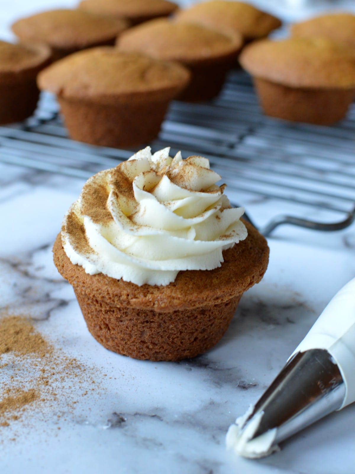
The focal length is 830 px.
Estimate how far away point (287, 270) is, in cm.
33.9
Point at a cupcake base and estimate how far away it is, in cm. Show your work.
Location: (168, 304)
Edge pixels: (85, 317), (261, 278)
Apparent size = √((261 - 85)² + (317 - 278)²) = 180 px
Physical size ≈ 6.0 cm
Distance from the camera = focal length × physical size / apparent size = 830 × 6.0 / 180 = 27.7 cm
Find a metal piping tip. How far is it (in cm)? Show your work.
Location: (290, 404)
Edge pixels: (235, 451), (336, 364)
Apparent size = √((336 - 235)² + (451 - 364)²) = 133 px
Physical size ≈ 3.9 cm
Distance from the camera = focal length × physical size / apparent size = 830 × 3.9 / 133 = 24.3 cm
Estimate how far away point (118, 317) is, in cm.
27.7
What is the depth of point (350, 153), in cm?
45.6
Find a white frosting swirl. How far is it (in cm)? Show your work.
Location: (152, 219)
Edge pixels: (61, 232), (242, 208)
Apparent size = √((242 - 61)² + (232 - 208)²) = 183 px
Physical size ≈ 5.9 cm
Distance from the camera = focal length × physical size / apparent size = 830 × 5.9 / 183 = 26.8 cm
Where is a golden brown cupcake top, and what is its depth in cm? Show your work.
Location: (113, 76)
Edge pixels: (39, 75), (188, 78)
Apparent size = √((188 - 39)² + (78 - 75)²) = 149 px
Physical size ≈ 7.6 cm
Distance from the camera = focal length × physical size / apparent size = 830 × 7.6 / 149 = 42.3 cm
